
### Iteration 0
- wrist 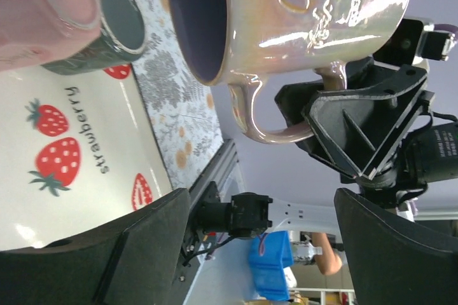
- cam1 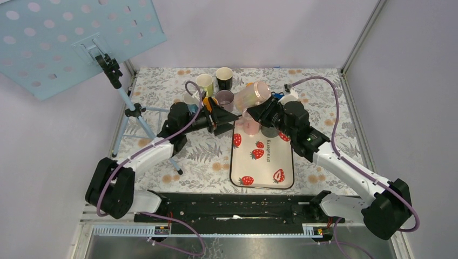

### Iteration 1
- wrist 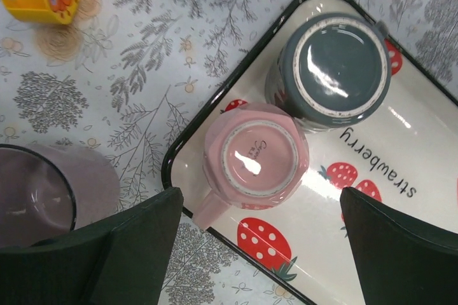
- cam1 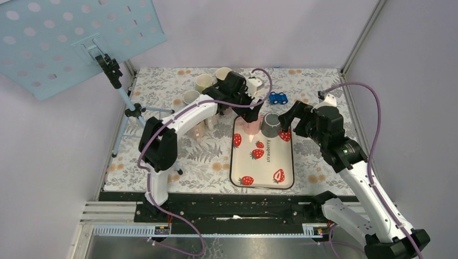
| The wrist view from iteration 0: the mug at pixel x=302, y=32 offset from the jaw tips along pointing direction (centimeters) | 4.5 |
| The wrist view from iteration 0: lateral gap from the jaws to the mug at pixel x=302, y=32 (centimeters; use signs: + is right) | +1.9 |
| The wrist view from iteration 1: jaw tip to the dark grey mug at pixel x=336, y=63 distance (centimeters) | 10.9 |
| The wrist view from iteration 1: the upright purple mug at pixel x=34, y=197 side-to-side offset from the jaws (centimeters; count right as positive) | -19.3 |
